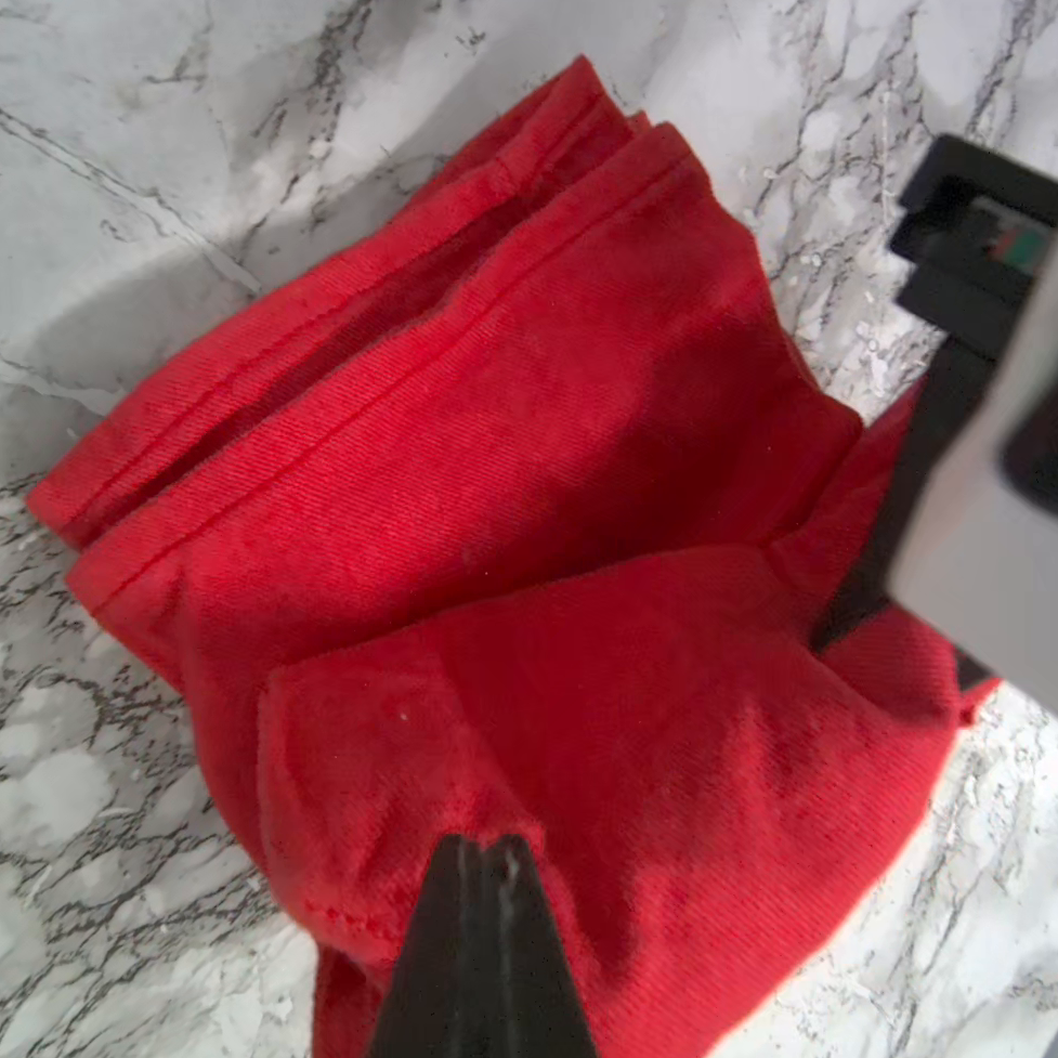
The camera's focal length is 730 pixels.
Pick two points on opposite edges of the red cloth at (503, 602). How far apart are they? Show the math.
True span ≈ 18.1 cm
Edge pixels: (275, 292), (781, 979)
Span in the image = √((781 − 275)² + (979 − 292)²) = 853 px
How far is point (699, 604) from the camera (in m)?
0.155
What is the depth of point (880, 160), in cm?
29.0
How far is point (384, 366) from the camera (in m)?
0.195
